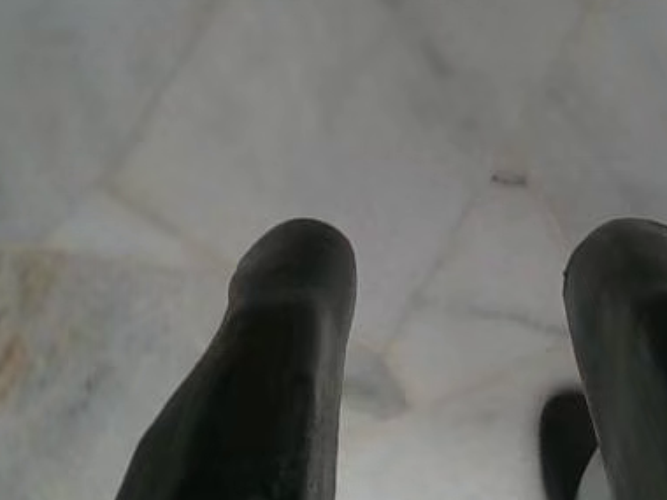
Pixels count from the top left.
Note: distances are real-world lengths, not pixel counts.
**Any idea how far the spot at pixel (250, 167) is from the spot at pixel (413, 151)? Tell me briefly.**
0.153 m or so.

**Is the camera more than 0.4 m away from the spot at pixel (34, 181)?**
Yes.

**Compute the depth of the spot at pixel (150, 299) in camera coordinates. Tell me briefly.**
It's 0.682 m away.

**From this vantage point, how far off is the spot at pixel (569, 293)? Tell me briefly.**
0.102 m or so.

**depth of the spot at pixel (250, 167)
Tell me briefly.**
Maybe 0.669 m.

